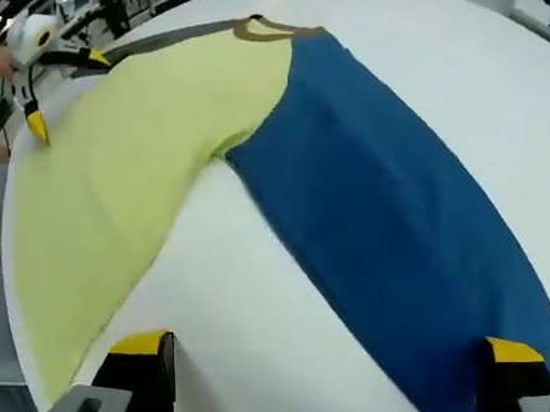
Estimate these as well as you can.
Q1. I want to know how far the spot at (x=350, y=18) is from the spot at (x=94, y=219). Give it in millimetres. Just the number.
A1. 396

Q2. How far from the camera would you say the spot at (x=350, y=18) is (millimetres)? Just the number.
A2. 305

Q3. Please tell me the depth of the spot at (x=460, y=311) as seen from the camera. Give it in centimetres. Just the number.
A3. 9.9

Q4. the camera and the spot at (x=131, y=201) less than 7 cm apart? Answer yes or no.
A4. no

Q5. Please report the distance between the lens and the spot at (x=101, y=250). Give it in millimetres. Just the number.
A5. 153

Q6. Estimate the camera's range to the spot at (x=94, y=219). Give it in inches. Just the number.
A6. 6.6

